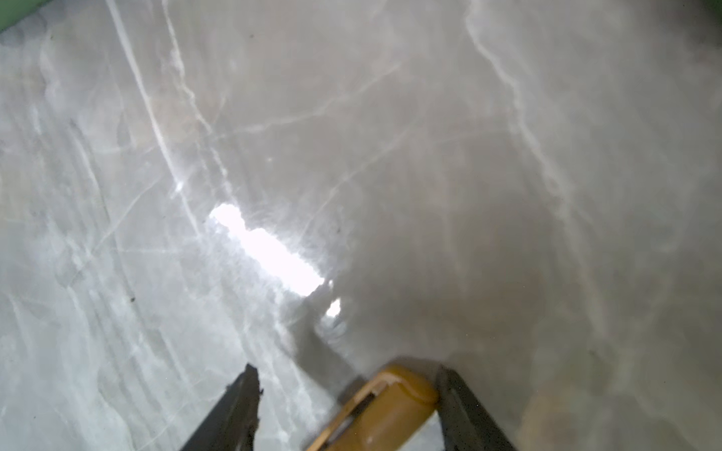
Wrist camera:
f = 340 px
### Depth to the spot at (494, 375), please.
Approximately 9.8 cm.

### Tell me the distance between the camera and the spot at (479, 99).
Approximately 8.4 cm.

### Which of the two, the spot at (602, 96) or the spot at (51, 15), is further from the camera?
The spot at (51, 15).

### If you stretched a string from the spot at (51, 15) straight to the spot at (479, 99), how long would it be?
Approximately 14.3 cm.

### How distant is the spot at (554, 417) from the spot at (317, 217)?
Approximately 8.1 cm.

### what depth is the spot at (497, 416) at
Approximately 10.1 cm.

